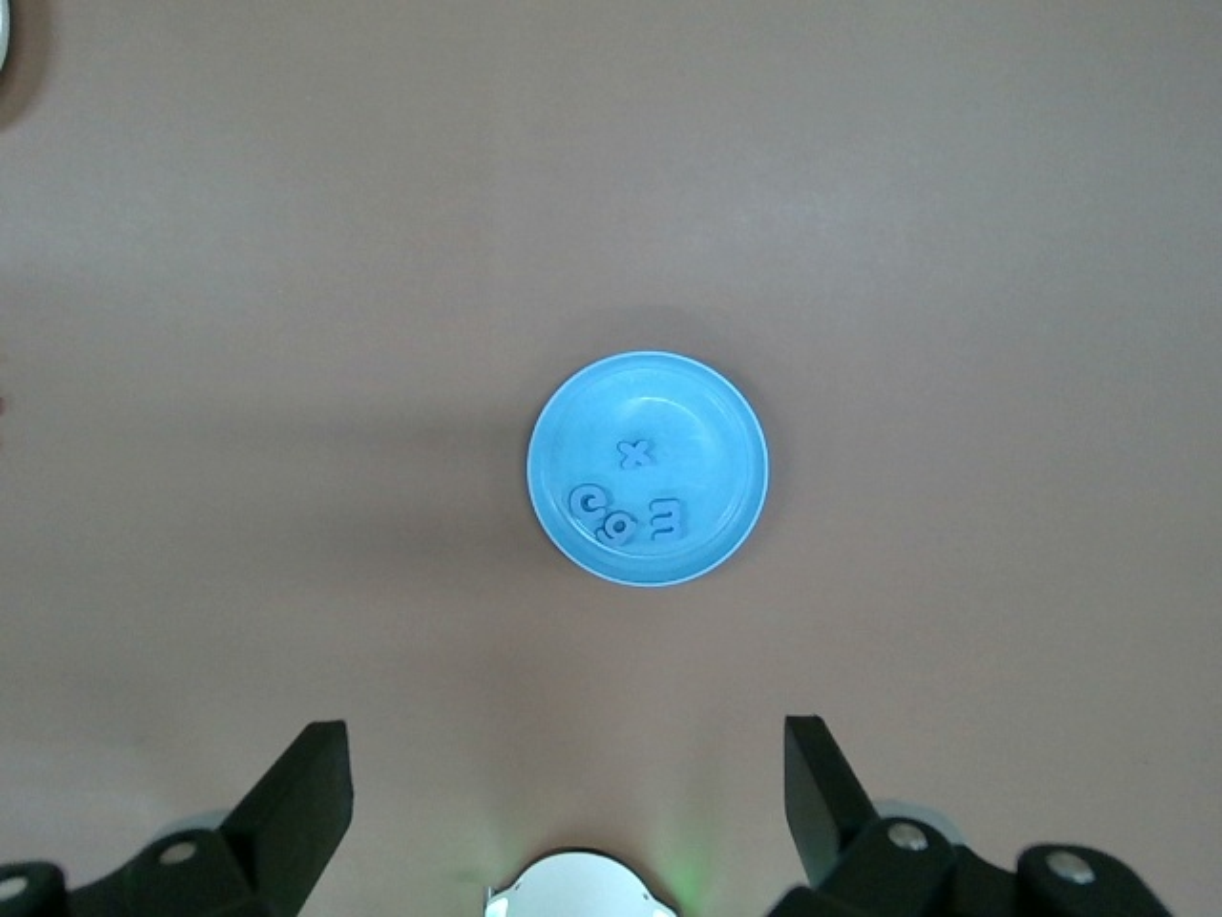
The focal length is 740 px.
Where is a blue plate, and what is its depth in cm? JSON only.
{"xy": [646, 457], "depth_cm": 62.1}
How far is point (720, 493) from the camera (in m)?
0.622
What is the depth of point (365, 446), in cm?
64.2
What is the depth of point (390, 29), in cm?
57.0
